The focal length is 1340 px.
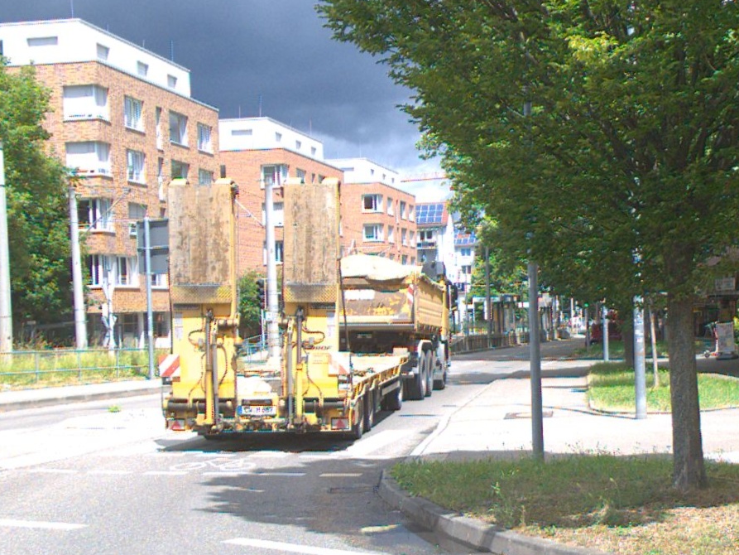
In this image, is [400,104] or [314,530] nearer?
[400,104]

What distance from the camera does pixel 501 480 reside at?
40.1ft

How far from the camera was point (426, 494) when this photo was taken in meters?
12.0

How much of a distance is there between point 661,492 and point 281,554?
9.99ft

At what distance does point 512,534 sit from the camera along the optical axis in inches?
381

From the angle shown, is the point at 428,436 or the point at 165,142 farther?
the point at 165,142

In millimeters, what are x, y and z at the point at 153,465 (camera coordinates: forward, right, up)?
(17070, -2708, -2253)

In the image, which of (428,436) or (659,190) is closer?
(659,190)

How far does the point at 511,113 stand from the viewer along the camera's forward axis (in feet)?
34.9

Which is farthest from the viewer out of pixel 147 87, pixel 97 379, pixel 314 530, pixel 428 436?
pixel 147 87

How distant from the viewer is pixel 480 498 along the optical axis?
36.6 ft

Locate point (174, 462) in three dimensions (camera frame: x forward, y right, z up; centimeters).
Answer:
(1751, -251, -228)

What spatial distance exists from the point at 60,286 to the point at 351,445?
4949cm

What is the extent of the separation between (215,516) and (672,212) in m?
5.05

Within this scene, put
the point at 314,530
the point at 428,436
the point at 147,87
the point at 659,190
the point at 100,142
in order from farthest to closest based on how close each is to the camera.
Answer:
the point at 147,87, the point at 100,142, the point at 428,436, the point at 314,530, the point at 659,190

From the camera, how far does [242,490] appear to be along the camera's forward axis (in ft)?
46.1

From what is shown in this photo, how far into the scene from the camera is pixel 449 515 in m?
10.7

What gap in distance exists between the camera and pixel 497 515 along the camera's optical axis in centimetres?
1040

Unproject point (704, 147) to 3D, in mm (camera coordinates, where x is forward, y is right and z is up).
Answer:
(10239, 2595, 971)

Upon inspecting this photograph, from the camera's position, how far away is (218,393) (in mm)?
17803

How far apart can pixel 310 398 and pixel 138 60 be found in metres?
66.0

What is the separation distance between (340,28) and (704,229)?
3306 millimetres

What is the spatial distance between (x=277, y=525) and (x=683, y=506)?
355 centimetres
